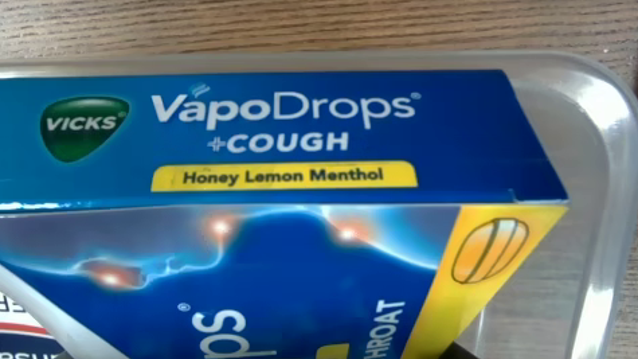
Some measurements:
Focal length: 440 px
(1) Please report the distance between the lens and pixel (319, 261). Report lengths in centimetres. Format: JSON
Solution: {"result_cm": 5.7}
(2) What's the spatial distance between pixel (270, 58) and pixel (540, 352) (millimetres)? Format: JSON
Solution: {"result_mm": 178}
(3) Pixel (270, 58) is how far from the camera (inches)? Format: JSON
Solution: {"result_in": 6.6}
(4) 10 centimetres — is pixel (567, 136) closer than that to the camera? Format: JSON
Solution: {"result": false}
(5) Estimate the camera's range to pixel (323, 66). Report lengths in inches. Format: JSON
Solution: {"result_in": 6.6}
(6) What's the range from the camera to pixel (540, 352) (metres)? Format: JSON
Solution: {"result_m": 0.206}
